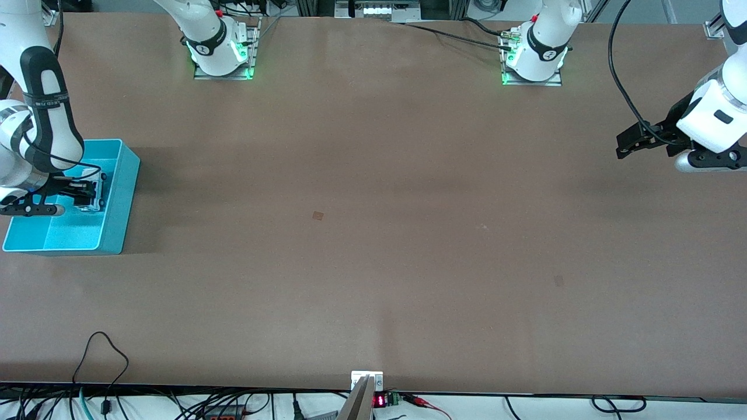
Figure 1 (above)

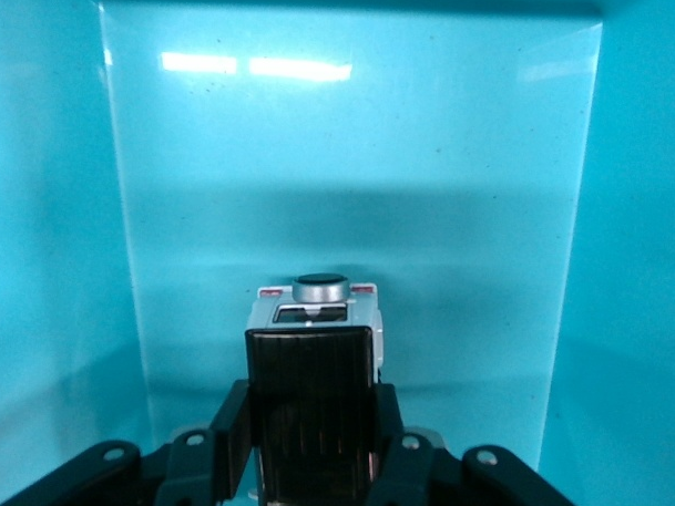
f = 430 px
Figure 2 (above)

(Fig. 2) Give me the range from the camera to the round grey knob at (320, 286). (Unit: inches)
6.4 in
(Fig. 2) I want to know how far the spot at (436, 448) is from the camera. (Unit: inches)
4.7 in
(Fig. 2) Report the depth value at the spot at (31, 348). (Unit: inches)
5.5 in
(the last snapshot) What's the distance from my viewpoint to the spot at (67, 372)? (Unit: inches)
6.2 in
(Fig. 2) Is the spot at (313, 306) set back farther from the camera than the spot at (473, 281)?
No
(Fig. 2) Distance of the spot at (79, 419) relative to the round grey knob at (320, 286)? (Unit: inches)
4.2 in
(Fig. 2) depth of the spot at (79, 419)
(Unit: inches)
6.5 in
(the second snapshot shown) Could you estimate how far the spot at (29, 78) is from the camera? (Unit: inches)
5.4 in
